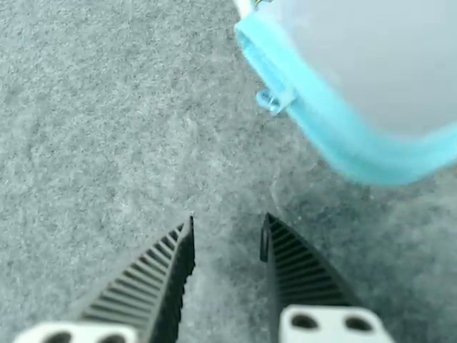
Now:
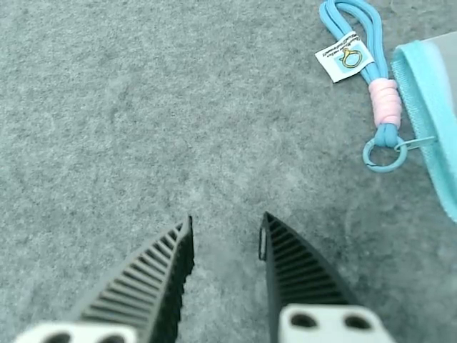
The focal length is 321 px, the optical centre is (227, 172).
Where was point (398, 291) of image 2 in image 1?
[337, 246]
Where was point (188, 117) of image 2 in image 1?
[103, 132]
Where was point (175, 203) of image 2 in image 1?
[107, 223]
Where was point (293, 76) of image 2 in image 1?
[197, 59]
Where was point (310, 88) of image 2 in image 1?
[215, 68]
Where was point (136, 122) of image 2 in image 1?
[54, 151]
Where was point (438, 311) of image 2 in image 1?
[380, 255]
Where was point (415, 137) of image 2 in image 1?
moved
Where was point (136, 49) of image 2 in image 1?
[39, 77]
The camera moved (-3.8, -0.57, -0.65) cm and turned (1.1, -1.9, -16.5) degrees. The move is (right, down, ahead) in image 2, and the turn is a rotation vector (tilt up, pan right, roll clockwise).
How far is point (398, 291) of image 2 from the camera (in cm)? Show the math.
Same point in image 1: (337, 246)
Lens distortion: small
Without the rotation = (337, 246) rotated by (-1.1, 1.9, 16.5) degrees = (323, 284)
Shift in x = 323 − 398 = -75 px
Pixels from centre = 323 − 227 = 96 px
Depth = (focal length × move right − pixels from centre × move ahead) ÷ shift = (321 × (-3.8) − 96 × (-0.65)) ÷ (-75) = (-1219.8 − (-62.4)) ÷ (-75) = -1157.4 ÷ (-75) = 15.4 cm
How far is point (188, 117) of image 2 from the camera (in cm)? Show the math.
Same point in image 1: (103, 132)
Lens distortion: small
Without the rotation = (103, 132) rotated by (-1.1, 1.9, 16.5) degrees = (131, 107)
Shift in x = 131 − 188 = -57 px
Pixels from centre = 131 − 227 = -96 px
Depth = (focal length × move right − pixels from centre × move ahead) ÷ shift = (321 × (-3.8) − (-96) × (-0.65)) ÷ (-57) = (-1219.8 − 62.4) ÷ (-57) = -1282.2 ÷ (-57) = 22.5 cm
